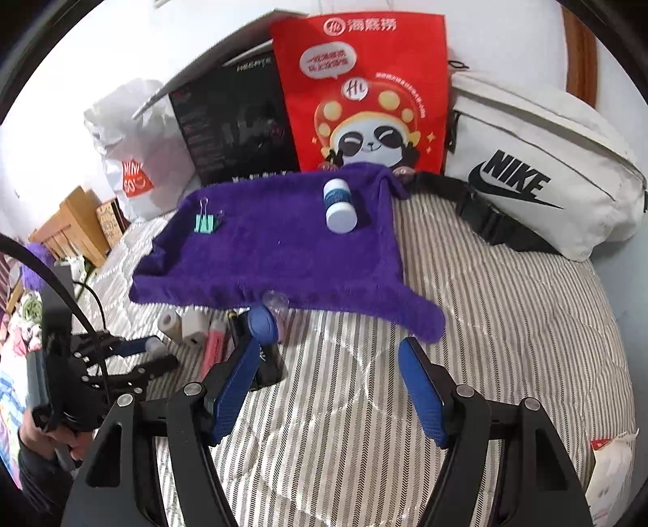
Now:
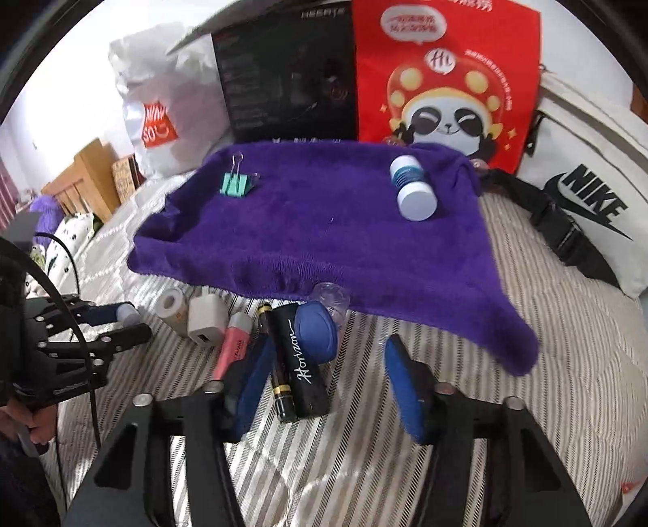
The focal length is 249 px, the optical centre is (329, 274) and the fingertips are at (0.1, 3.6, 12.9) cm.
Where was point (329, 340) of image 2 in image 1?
[269, 329]
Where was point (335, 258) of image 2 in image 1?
[282, 272]
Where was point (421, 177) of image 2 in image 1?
[343, 197]
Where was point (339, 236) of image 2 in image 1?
[288, 256]
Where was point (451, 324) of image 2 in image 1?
[367, 310]
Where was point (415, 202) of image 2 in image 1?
[341, 219]
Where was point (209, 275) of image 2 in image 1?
[193, 298]
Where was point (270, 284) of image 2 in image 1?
[237, 298]
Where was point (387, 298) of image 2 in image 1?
[313, 296]
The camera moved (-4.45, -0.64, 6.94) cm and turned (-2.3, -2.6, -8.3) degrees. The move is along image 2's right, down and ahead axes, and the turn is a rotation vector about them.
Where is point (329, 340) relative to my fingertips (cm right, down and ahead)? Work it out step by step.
Same point in image 1: (269, 329)
Lens distortion: small
Without the rotation = (269, 329) rotated by (2.3, 2.6, 8.3) degrees = (275, 310)
Shift in x = 275 - 329 = -54 px
Pixels from centre = 275 - 329 = -54 px
Depth = (focal length * move right - pixels from centre * move ahead) / shift = (249 * (-4.45) - (-54) * 6.94) / (-54) = (-1108.05 - (-374.76)) / (-54) = -733.29 / (-54) = 13.6 cm
Right of the camera = (x - centre x) * depth / focal length = (329 - 329) * 13.6 / 249 = 0.0 cm
Down from the camera = (y - centre y) * depth / focal length = (340 - 274) * 13.6 / 249 = 3.6 cm
Offset = (right, down, depth) - fingertips = (0.0, 3.6, 13.6) - (0.1, 3.6, 12.9) = (-0.1, 0.0, 0.7) cm
Is that point where the fingertips would close? maybe
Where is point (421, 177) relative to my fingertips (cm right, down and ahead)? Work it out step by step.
Same point in image 1: (343, 197)
Lens distortion: too large to triangulate
Depth ~ 21.5 cm
Right of the camera ~ 8.9 cm
Down from the camera ~ -9.3 cm
Offset = (right, down, depth) - fingertips = (8.9, -9.3, 21.5) - (0.1, 3.6, 12.9) = (8.8, -12.9, 8.6) cm
Is that point where the fingertips would close? no
